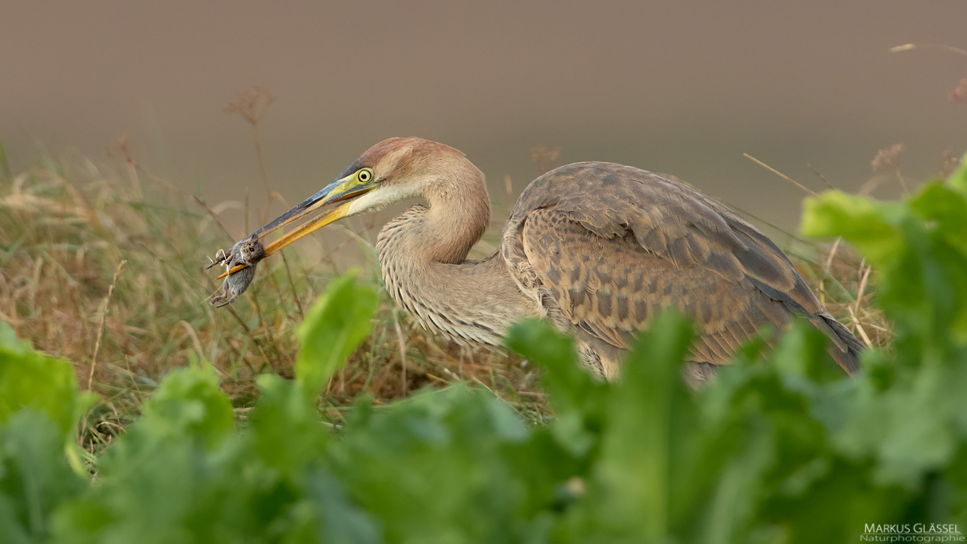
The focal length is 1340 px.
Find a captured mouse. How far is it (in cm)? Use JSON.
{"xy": [244, 275], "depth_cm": 112.2}
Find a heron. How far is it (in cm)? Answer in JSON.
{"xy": [567, 258], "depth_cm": 106.0}
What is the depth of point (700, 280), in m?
1.048
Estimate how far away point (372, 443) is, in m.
0.553
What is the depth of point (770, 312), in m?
1.045
